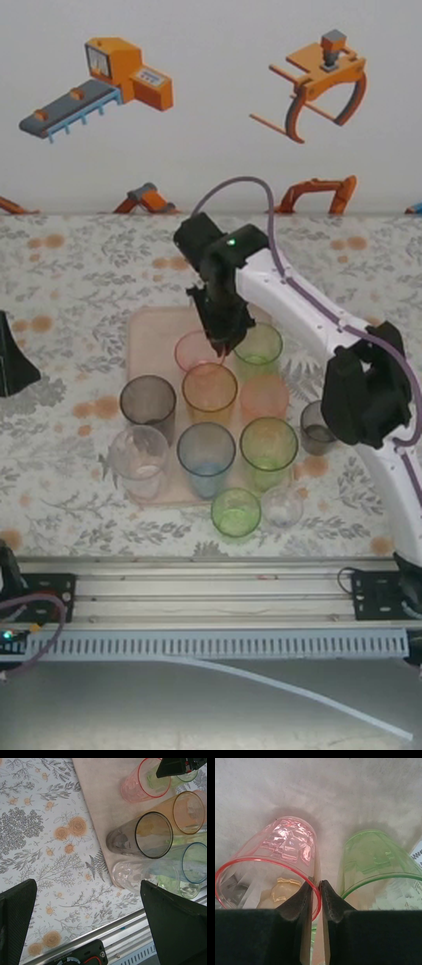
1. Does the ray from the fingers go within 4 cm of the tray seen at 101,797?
Nope.
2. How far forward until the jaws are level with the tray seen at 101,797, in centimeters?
30.3
